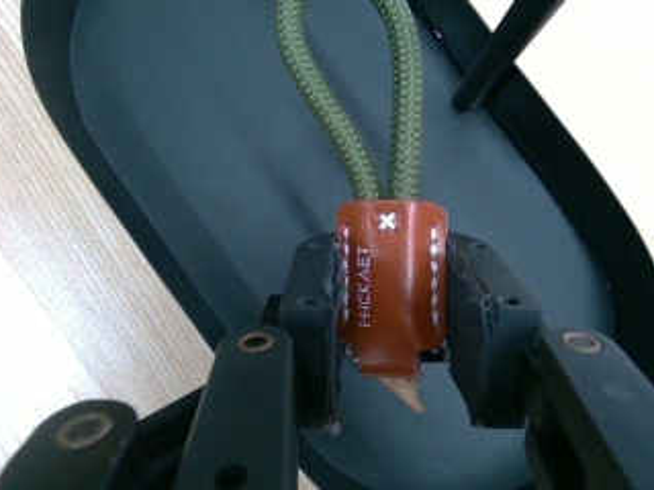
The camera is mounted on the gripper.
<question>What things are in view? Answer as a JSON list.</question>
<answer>["green braided cord loop", "brown leather tag", "robot gripper", "dark tray", "light wood-grain surface"]</answer>
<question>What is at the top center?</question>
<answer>A green braided cord loop</answer>
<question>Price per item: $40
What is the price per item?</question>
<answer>$40</answer>
<question>For the log: distance between the dark oval tray located at (x=156, y=192) and the spot at (x=610, y=141)? Answer in a sentence.</question>
<answer>The real-world distance between the dark oval tray located at (x=156, y=192) and the spot at (x=610, y=141) is approximately 204 millimeters.</answer>
<question>How far does the spot at (x=27, y=393) lie from the point of view of this shot? Answer in a sentence.</question>
<answer>The range from the camera to the spot at (x=27, y=393) is 184 millimeters.</answer>
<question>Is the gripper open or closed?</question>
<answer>Closed on an object</answer>
<question>Which sits further from the lens, the spot at (x=270, y=411) or the dark oval tray located at (x=156, y=192)? Answer in a sentence.</question>
<answer>Looking at the dark oval tray located at (x=156, y=192) and the spot at (x=270, y=411), the one further back is the dark oval tray located at (x=156, y=192).</answer>
<question>What distance is there between the spot at (x=119, y=50) and the spot at (x=424, y=386)? Answer in a sentence.</question>
<answer>A string stretched from the spot at (x=119, y=50) to the spot at (x=424, y=386) would measure 196 millimeters.</answer>
